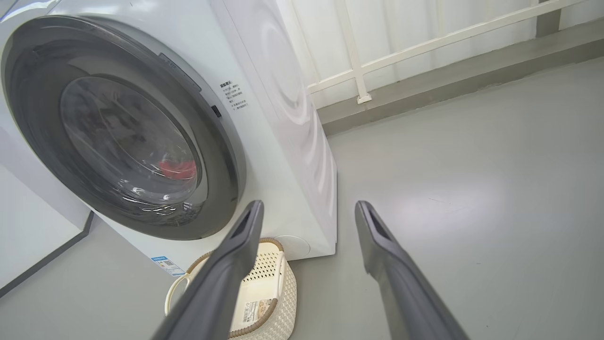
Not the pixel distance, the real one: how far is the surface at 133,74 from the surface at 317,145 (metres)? That's roughly 0.457 metres.
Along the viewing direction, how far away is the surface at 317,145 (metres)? It's roughly 0.677 metres from the lens.
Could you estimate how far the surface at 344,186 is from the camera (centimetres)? 84.8 centimetres from the camera.
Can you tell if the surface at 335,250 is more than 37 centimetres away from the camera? yes
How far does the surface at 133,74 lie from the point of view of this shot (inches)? 13.5 inches.
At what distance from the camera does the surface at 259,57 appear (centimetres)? About 42.0 centimetres from the camera.
